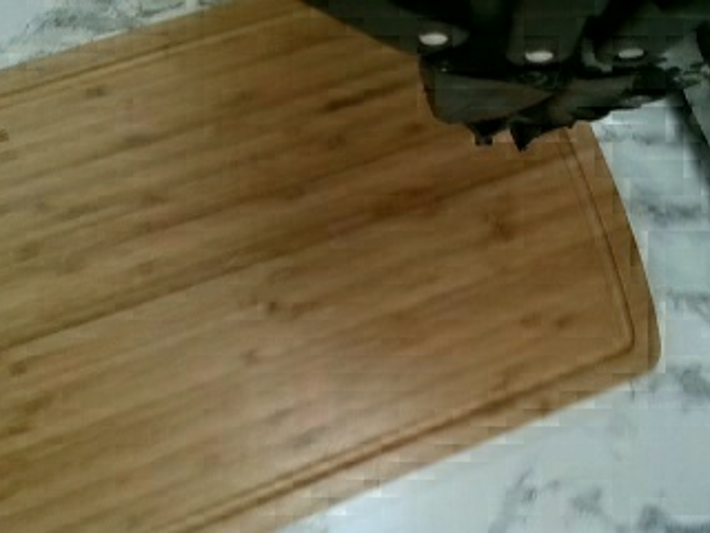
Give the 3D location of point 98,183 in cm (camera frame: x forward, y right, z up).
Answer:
(39.9, -14.6, 4.8)

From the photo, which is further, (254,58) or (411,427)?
(254,58)

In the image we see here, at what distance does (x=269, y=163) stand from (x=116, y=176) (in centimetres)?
8.7

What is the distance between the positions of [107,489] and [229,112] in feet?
0.72

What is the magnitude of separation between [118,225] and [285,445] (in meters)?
0.15

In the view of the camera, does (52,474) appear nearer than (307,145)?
Yes

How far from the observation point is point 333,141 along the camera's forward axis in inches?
16.21

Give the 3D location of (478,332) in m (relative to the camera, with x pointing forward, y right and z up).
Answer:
(0.390, 0.071, -0.038)

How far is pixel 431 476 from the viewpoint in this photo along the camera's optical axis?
1.250 ft

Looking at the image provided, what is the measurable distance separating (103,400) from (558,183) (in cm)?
28.8

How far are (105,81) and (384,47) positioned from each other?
0.17 meters

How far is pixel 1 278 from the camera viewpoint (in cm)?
38.5

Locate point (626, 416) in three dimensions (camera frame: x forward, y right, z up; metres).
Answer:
(0.399, 0.160, -0.088)

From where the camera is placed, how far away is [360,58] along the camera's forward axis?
42.5 centimetres

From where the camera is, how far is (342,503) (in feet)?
1.22

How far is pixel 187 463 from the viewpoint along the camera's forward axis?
0.37 m

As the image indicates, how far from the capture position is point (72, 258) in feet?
1.27

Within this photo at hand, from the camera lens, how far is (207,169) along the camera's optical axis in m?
0.40

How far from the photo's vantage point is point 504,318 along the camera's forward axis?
15.45 inches

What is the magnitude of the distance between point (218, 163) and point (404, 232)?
11.7 cm

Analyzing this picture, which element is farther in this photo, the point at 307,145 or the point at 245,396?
the point at 307,145
